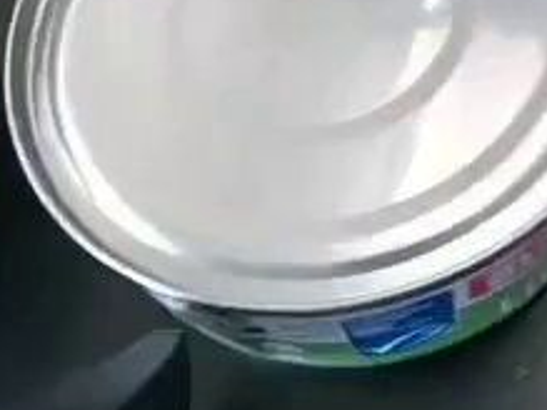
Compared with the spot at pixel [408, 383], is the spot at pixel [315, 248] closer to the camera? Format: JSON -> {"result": true}
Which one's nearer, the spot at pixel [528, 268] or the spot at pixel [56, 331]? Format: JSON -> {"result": "spot at pixel [528, 268]"}
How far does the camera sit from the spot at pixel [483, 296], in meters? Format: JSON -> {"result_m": 0.095}
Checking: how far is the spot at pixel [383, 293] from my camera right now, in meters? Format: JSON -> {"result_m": 0.086}
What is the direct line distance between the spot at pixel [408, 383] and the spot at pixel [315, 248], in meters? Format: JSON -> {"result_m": 0.037}
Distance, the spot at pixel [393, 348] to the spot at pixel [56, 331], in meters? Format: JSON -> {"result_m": 0.058}
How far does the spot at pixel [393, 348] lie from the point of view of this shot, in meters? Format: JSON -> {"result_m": 0.102}
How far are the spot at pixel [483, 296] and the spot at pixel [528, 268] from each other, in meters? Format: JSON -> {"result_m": 0.007}
